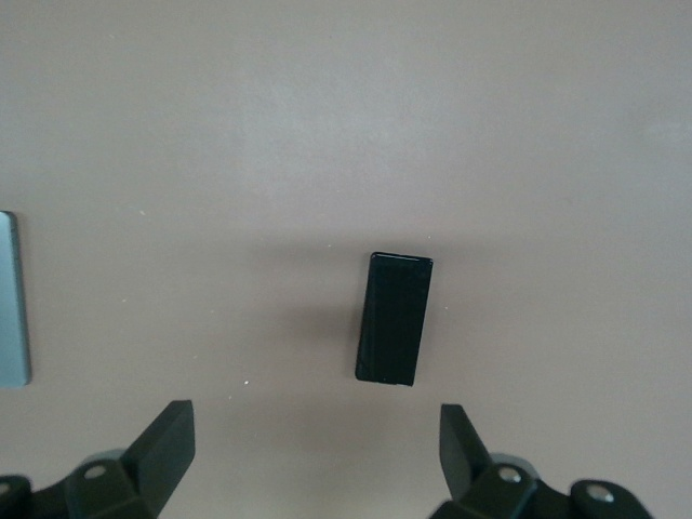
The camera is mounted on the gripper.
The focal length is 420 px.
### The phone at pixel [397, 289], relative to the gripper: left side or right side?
Right

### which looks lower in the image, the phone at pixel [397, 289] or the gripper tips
The gripper tips

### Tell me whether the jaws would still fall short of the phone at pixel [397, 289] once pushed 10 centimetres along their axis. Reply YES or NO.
YES

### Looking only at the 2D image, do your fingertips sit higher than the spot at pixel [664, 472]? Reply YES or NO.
YES

